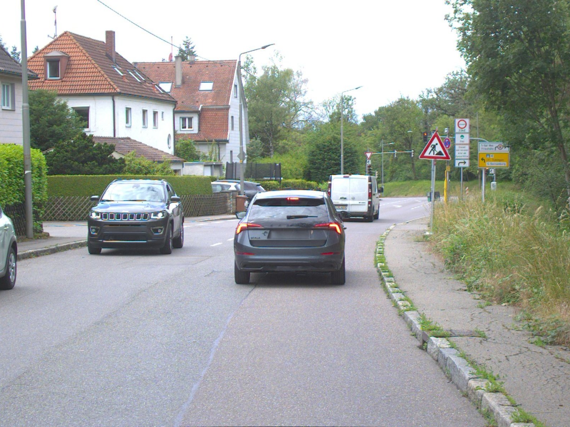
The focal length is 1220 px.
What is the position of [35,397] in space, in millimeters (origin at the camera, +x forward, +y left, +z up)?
(8919, 1823, -1337)

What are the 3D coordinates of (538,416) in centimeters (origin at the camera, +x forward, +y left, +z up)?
(789, -164, -130)

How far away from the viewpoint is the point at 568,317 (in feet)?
38.0

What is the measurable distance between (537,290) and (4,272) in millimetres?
7018

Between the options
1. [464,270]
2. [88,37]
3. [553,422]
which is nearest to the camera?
[553,422]

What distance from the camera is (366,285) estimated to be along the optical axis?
19405mm

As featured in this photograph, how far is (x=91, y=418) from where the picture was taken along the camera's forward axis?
26.6 feet

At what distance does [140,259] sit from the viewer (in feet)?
81.9

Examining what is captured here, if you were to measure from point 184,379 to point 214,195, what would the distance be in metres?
45.6

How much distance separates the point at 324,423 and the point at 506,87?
1231 inches

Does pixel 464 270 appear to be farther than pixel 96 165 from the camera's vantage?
No

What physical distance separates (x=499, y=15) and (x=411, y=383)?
28.9m

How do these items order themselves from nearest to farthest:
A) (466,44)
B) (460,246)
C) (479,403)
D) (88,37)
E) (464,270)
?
(479,403)
(464,270)
(460,246)
(466,44)
(88,37)

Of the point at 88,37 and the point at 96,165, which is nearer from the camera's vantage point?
the point at 96,165

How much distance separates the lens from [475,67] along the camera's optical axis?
127 ft

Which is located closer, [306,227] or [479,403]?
[479,403]

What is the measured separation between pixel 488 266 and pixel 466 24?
21.5 m

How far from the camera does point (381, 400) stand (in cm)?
919

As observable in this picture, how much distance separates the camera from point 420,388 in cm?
963

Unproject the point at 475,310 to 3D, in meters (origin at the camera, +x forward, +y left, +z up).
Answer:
(14.37, -2.24, -1.14)

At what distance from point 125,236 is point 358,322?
1234 centimetres

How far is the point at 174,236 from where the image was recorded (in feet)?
85.7

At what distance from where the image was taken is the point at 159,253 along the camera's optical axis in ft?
90.9
